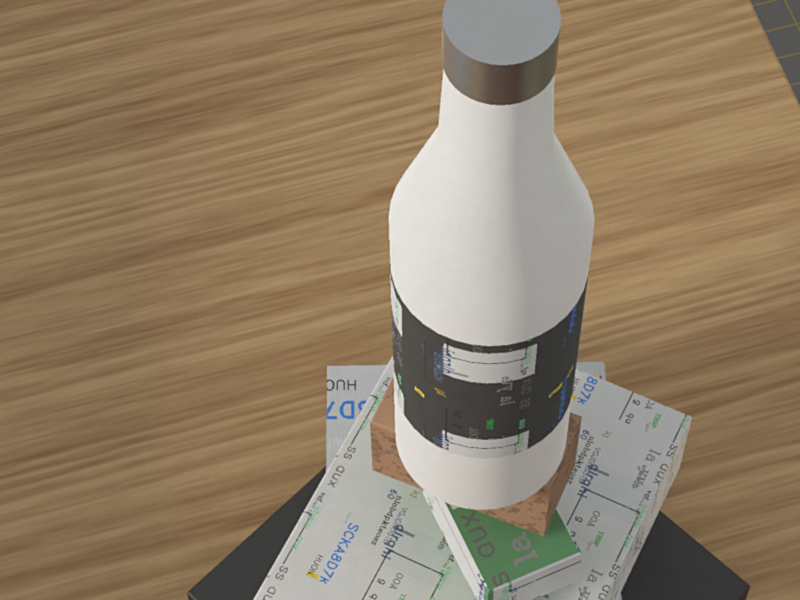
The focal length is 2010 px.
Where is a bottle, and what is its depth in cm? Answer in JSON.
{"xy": [489, 266], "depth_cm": 56.4}
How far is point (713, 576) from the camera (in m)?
0.831
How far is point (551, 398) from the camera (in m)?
0.639
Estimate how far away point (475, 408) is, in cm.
62.8
